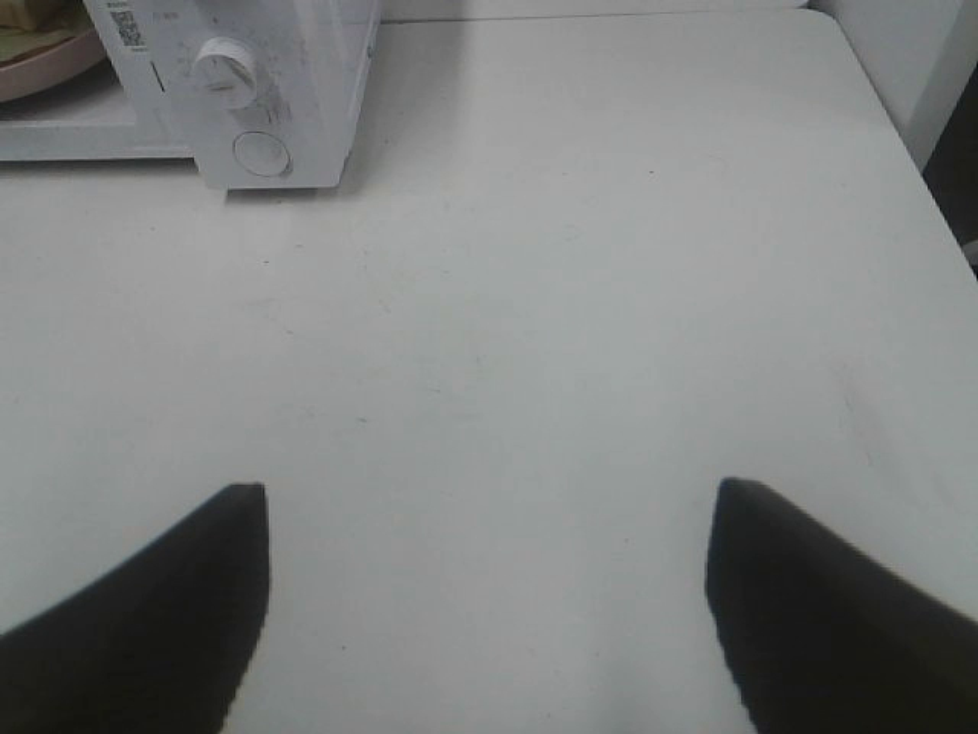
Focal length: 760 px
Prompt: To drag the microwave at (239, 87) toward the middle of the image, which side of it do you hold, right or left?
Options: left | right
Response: right

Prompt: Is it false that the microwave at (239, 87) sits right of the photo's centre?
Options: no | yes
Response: yes

